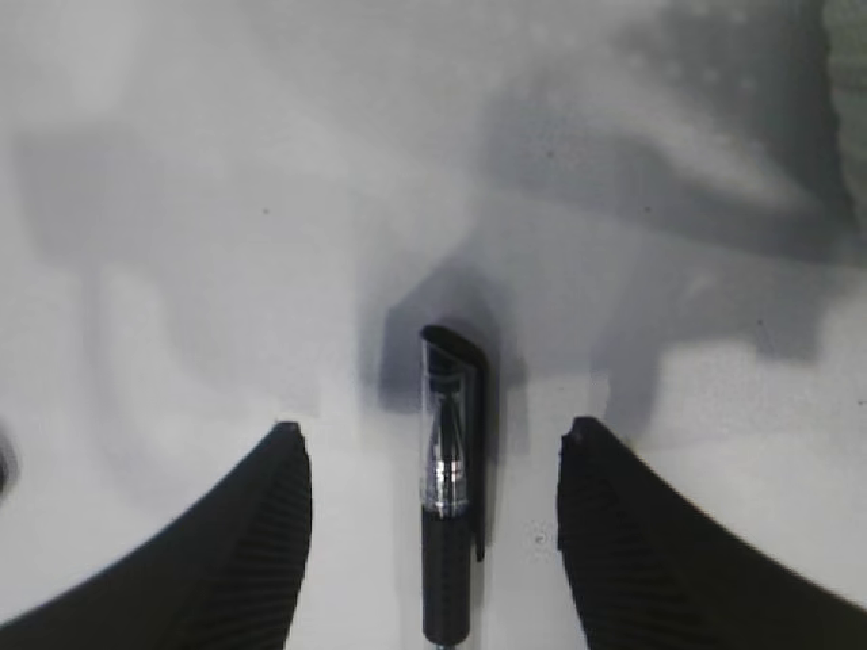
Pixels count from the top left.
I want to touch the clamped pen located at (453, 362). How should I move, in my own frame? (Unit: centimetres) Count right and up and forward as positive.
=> (+0.5, +1.0, +1.0)
